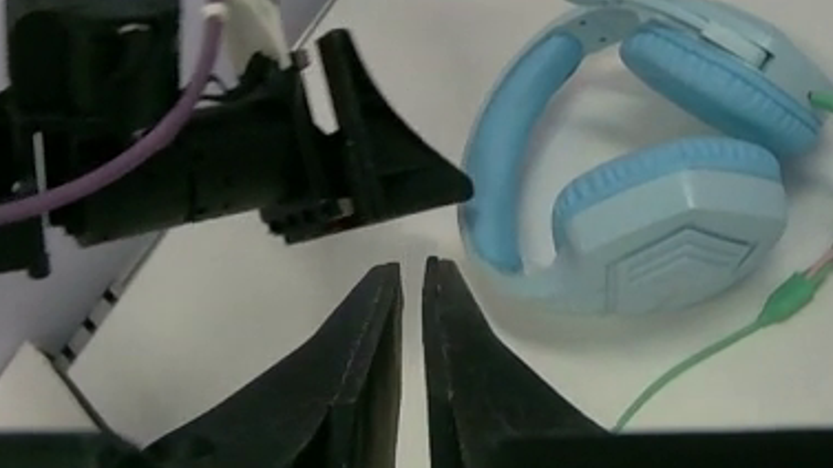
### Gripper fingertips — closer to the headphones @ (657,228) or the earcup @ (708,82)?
The headphones

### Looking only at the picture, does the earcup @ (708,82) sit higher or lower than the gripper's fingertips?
Higher

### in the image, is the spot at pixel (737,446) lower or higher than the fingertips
Lower

